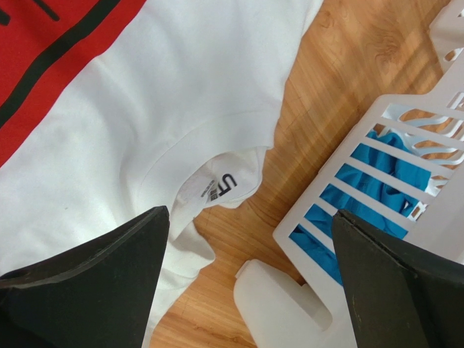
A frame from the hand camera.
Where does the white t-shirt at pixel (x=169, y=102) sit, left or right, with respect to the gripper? left
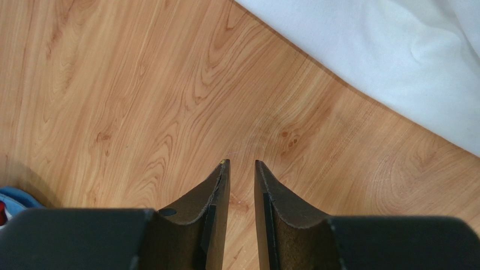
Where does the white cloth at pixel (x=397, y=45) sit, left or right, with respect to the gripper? right
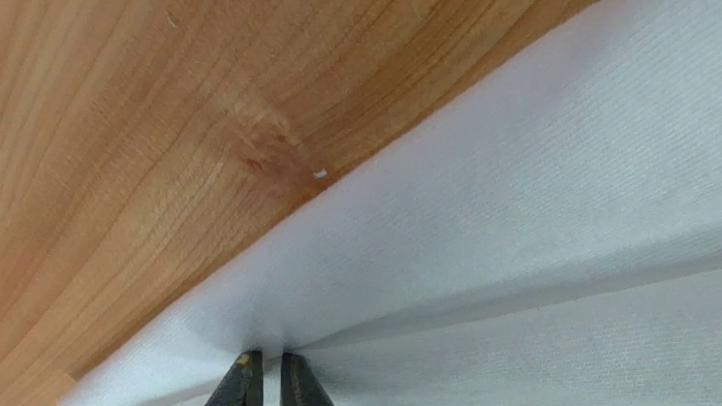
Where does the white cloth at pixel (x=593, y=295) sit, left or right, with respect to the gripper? right
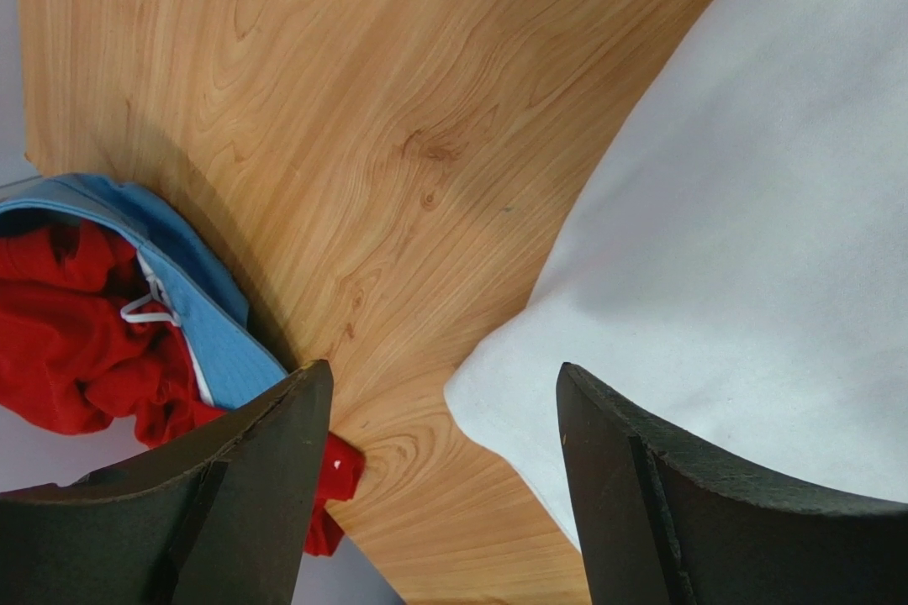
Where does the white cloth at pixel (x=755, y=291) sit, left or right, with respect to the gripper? right
